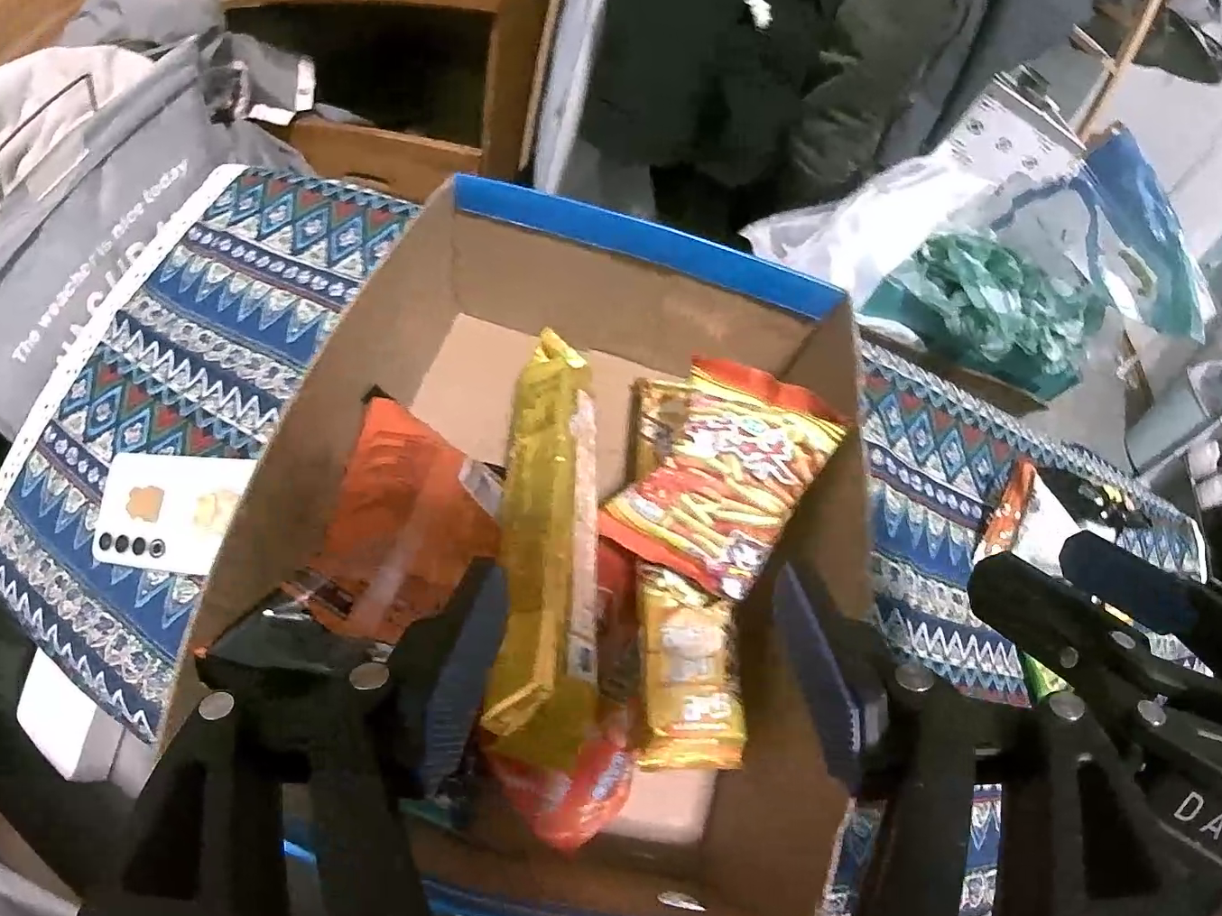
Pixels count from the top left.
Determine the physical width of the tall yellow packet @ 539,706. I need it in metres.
In reality, the tall yellow packet @ 539,706 is 0.041 metres wide.

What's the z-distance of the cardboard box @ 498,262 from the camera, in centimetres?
In camera coordinates, the cardboard box @ 498,262 has a depth of 31.4 centimetres.

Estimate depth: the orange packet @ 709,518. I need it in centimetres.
The orange packet @ 709,518 lies at roughly 22.8 centimetres from the camera.

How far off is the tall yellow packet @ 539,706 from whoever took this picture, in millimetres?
The estimated depth of the tall yellow packet @ 539,706 from the camera is 173 millimetres.

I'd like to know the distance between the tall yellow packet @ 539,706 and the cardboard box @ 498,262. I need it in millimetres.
The estimated distance from the cardboard box @ 498,262 to the tall yellow packet @ 539,706 is 245 millimetres.

